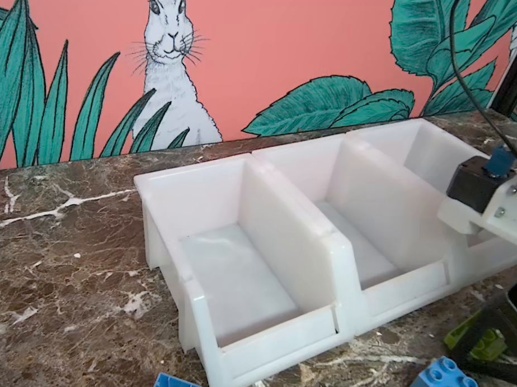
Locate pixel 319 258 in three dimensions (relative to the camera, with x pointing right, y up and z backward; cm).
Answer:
(4.6, -4.9, -30.4)

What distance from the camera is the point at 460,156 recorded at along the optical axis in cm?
45.6

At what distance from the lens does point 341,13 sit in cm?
58.4

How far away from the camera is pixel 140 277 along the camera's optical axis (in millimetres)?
340

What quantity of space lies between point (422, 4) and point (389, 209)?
0.39 metres

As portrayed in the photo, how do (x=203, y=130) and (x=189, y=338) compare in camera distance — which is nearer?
(x=189, y=338)

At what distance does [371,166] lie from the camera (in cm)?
41.0

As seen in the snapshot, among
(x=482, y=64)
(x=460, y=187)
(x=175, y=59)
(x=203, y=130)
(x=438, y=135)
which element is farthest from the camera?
(x=482, y=64)

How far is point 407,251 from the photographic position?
38.5 cm

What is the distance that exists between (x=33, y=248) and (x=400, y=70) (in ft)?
2.05

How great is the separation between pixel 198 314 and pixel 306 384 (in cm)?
11.0

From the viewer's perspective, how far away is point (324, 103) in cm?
65.5

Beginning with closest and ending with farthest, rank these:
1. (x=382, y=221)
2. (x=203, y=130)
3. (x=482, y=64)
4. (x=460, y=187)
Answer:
(x=460, y=187), (x=382, y=221), (x=203, y=130), (x=482, y=64)

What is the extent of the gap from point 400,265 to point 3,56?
0.49 metres

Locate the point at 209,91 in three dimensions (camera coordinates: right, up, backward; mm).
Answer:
(-74, 137, -554)

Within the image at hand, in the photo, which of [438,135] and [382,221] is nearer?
[382,221]

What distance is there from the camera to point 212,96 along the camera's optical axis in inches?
22.06

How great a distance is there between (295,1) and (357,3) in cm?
10.3

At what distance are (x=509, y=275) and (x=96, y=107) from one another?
0.51m

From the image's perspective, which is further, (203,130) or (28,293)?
(203,130)

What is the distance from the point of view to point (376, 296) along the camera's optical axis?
12.01 inches

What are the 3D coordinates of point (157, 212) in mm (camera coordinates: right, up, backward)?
(-83, -15, -295)

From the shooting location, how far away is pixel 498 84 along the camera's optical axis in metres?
0.81
